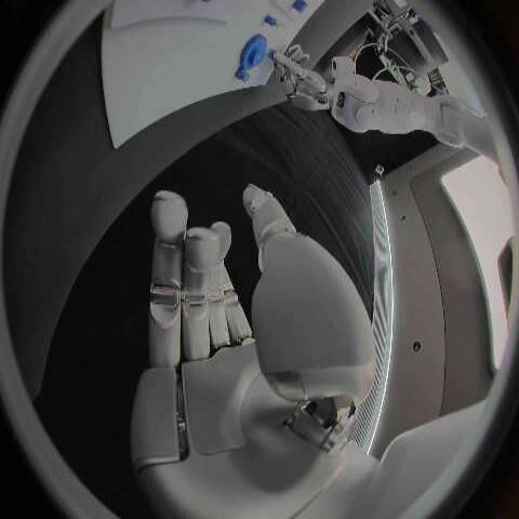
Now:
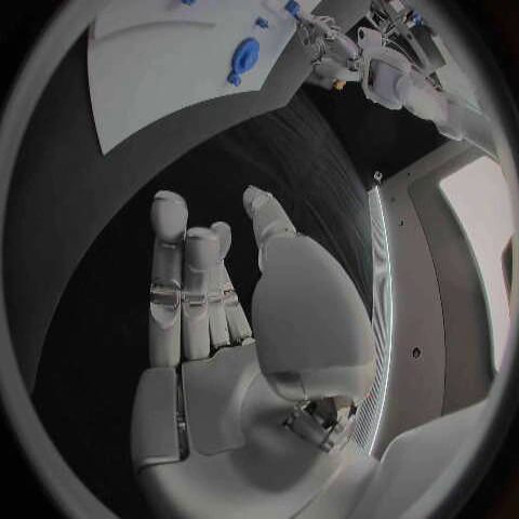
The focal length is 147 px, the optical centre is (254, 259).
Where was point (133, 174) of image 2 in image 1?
[143, 168]
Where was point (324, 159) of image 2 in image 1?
[326, 152]
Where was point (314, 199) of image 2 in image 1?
[316, 192]
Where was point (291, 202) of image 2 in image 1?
[294, 195]
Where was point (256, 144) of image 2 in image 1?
[259, 137]
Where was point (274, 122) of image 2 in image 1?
[275, 116]
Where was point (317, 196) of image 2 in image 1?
[319, 189]
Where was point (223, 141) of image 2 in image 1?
[225, 135]
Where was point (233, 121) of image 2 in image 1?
[238, 116]
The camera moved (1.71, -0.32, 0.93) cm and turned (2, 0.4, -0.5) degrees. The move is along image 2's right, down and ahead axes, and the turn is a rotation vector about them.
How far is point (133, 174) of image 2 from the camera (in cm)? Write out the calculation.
Match in image 1: (143, 168)
Lens distortion: too large to triangulate
Depth ≈ 18.0 cm
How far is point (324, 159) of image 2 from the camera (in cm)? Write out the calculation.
Match in image 1: (326, 152)
Lens distortion: too large to triangulate
Depth ≈ 152.1 cm
